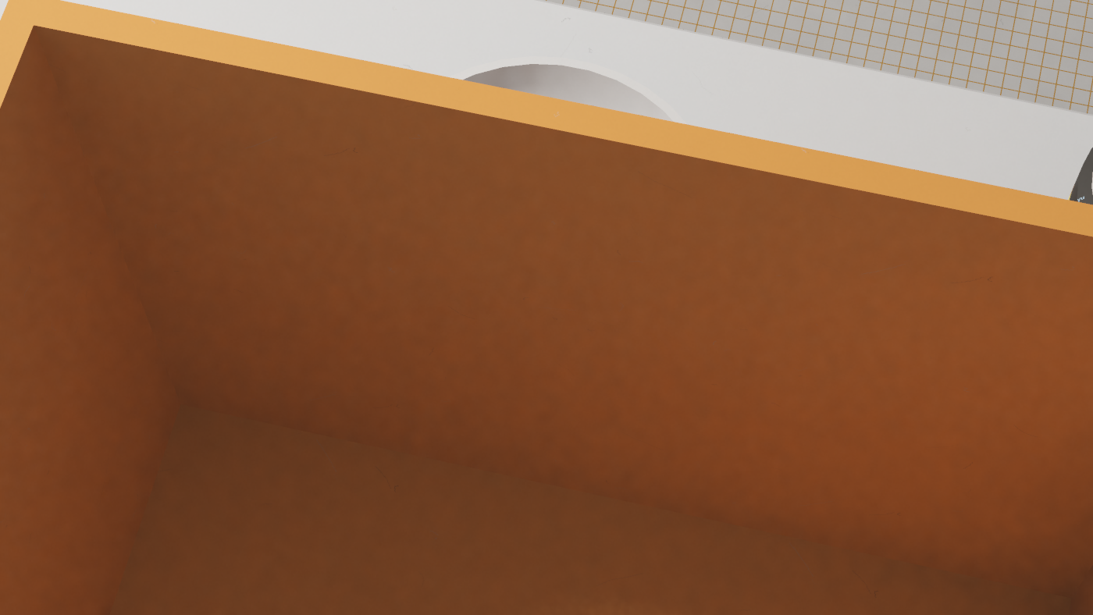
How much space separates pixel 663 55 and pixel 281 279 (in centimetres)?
21.4

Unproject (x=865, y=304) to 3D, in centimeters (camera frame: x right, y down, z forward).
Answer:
(7.7, -0.1, 53.0)

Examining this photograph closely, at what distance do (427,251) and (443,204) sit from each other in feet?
0.090

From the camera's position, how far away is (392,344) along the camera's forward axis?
0.618 meters

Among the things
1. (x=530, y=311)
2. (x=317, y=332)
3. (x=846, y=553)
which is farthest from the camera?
(x=846, y=553)

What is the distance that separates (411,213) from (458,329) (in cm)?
6.3

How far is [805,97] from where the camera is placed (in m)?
0.751

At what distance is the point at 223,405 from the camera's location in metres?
0.690

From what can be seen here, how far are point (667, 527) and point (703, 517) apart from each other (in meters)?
0.012

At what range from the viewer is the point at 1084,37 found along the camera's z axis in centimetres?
167.9

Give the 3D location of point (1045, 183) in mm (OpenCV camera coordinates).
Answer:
(168, -42, 736)

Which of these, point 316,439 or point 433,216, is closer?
point 433,216

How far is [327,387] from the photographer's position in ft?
2.156

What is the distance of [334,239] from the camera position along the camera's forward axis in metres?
0.567

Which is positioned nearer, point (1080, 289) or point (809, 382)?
point (1080, 289)

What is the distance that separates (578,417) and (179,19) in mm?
233

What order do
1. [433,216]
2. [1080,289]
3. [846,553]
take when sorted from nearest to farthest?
[1080,289], [433,216], [846,553]

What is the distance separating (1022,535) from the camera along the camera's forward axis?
634 mm

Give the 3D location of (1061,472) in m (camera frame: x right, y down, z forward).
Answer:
(0.138, 0.044, 0.590)

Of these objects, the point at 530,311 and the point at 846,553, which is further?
the point at 846,553

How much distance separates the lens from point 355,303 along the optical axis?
59.9cm

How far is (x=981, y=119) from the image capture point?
74.7cm

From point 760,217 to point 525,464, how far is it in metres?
0.193
